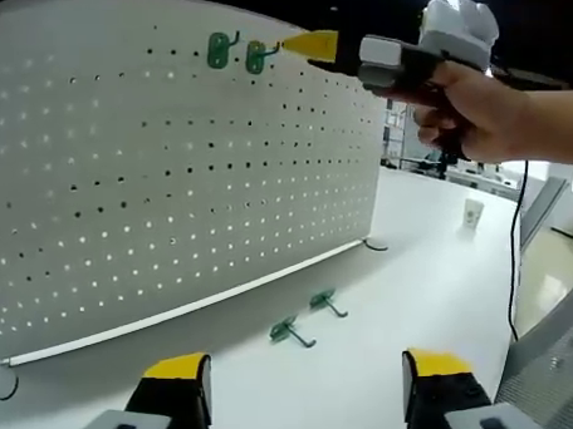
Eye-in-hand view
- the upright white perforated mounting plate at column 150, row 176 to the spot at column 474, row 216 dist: 880 millimetres
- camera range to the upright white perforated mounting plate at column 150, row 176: 247 millimetres
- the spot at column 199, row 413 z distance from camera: 64 millimetres
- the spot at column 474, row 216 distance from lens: 709 millimetres
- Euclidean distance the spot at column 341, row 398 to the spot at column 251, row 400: 84 millimetres
